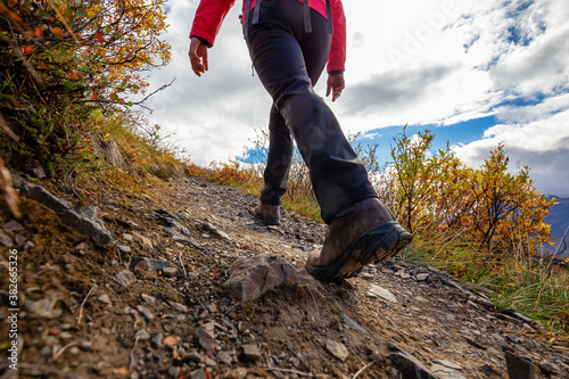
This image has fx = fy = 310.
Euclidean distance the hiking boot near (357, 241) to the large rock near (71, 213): 65.3 cm
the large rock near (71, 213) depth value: 65.0 cm
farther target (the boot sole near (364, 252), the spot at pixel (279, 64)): the spot at pixel (279, 64)
